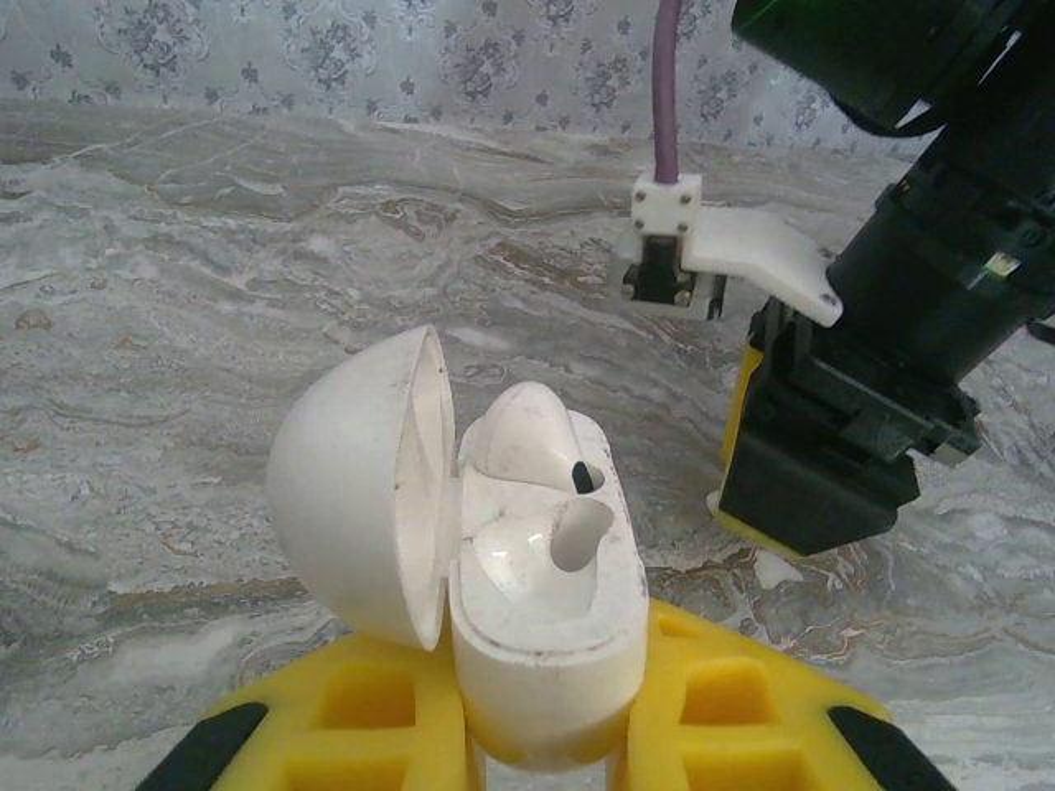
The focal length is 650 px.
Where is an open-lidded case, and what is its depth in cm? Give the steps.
Pixel: (506, 534)
Edge pixels: (314, 384), (641, 676)
Apparent span = √((641 - 314)² + (676 - 384)²) = 438 px
Physical span ≈ 4.5 cm
Distance from the camera = focal length × physical span / apparent span = 650 × 4.5 / 438 = 6.7 cm
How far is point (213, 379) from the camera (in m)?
0.283
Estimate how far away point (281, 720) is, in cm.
6.0
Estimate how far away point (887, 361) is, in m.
0.204
